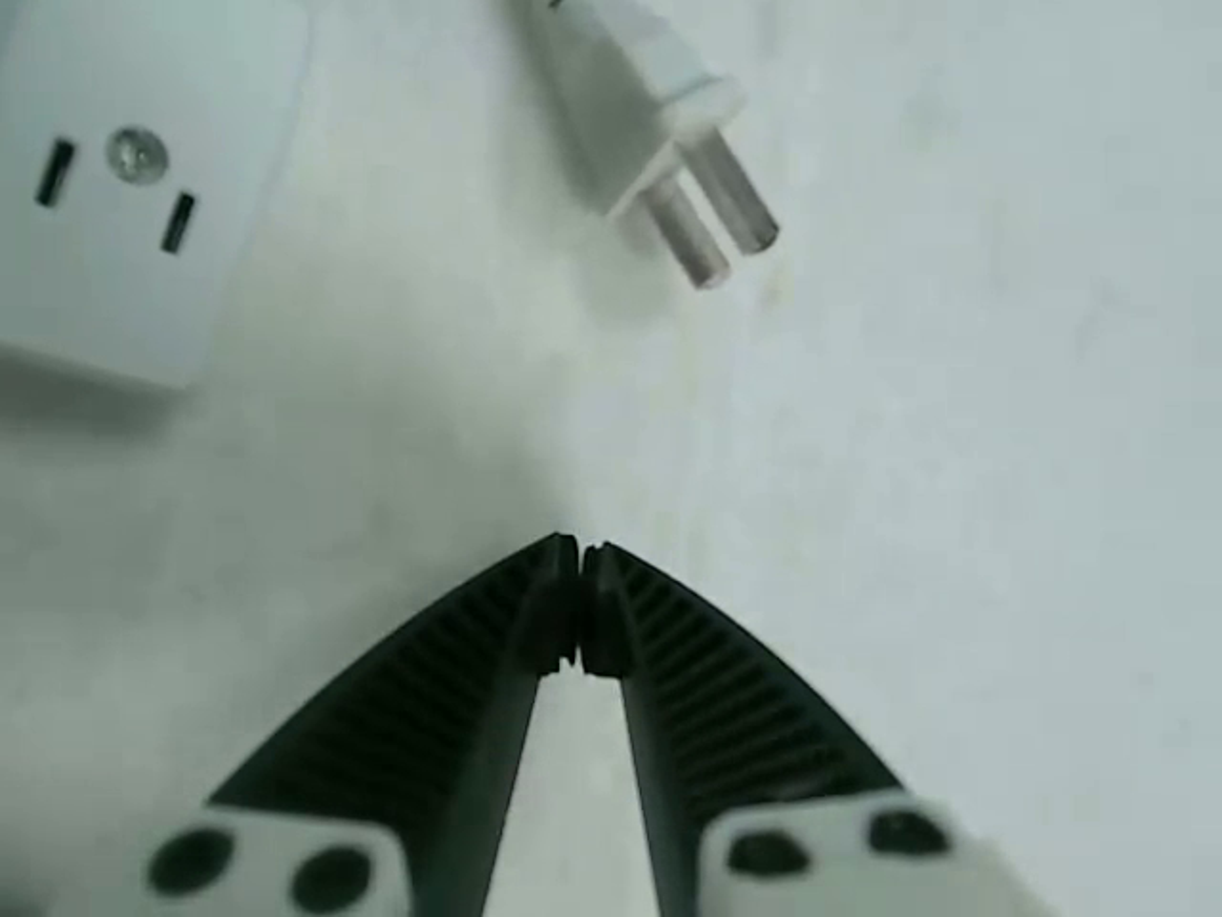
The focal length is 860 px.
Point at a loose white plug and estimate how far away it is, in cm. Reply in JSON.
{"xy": [659, 98], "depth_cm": 10.5}
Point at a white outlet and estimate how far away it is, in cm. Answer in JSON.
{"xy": [134, 172], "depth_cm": 9.4}
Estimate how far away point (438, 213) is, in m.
0.122
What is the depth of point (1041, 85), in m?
0.135
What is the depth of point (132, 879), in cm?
6.8
